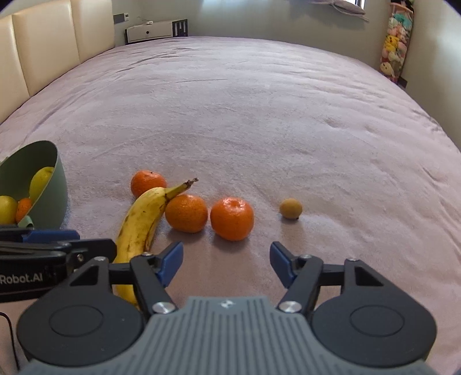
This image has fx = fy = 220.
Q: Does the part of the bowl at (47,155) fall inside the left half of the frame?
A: yes
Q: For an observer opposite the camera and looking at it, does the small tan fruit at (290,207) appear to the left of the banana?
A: yes
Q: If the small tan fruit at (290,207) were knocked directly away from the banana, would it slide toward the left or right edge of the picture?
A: right
